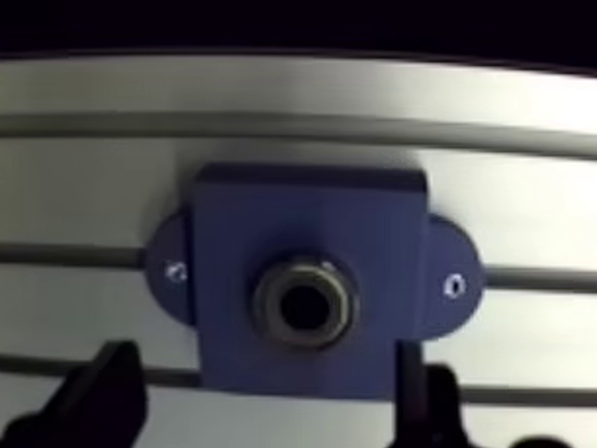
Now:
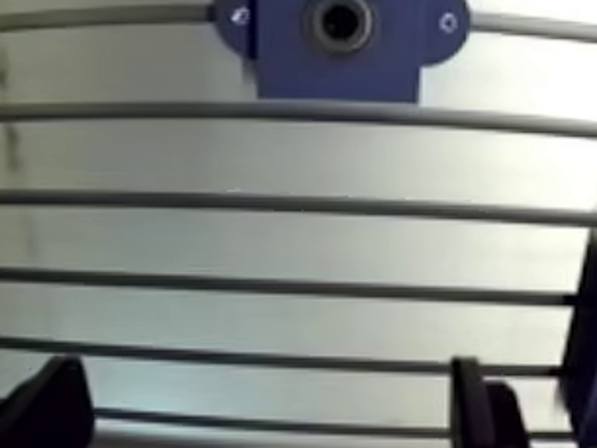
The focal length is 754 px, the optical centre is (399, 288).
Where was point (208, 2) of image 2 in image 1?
[136, 245]
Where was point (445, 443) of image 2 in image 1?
out of view
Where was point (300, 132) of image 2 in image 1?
[260, 406]
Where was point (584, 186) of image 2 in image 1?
out of view
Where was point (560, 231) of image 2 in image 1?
out of view
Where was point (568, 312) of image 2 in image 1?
out of view
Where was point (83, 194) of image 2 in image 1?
out of view
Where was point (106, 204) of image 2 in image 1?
out of view
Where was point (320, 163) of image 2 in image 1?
[286, 442]
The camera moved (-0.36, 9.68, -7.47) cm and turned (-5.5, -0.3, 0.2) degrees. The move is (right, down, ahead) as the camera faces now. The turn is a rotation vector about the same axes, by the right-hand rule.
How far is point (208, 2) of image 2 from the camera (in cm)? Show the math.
In image 1: (136, 245)
Lens distortion: too large to triangulate
Estimated depth: about 33.4 cm
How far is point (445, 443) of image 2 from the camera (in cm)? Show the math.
In image 1: out of view, so can't triangulate
Estimated depth: about 46.8 cm
